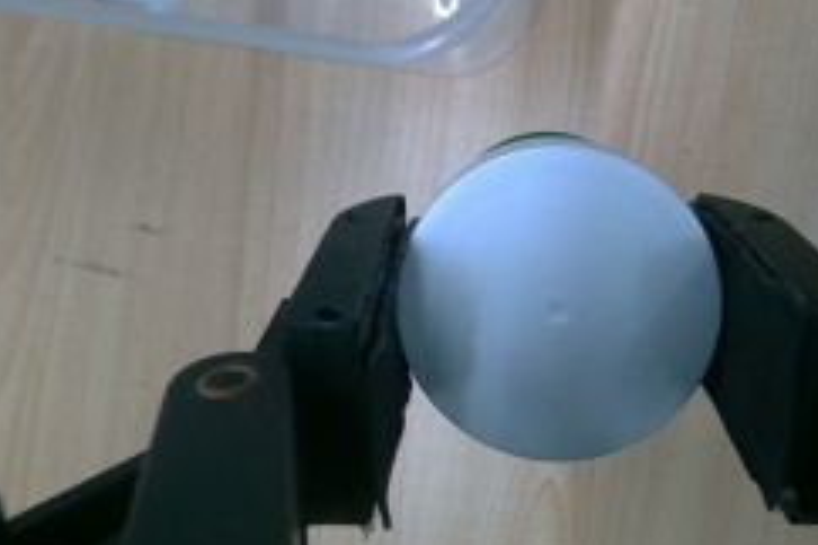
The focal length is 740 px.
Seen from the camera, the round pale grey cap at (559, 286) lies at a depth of 8.8cm.
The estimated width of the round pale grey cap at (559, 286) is 3.9cm.
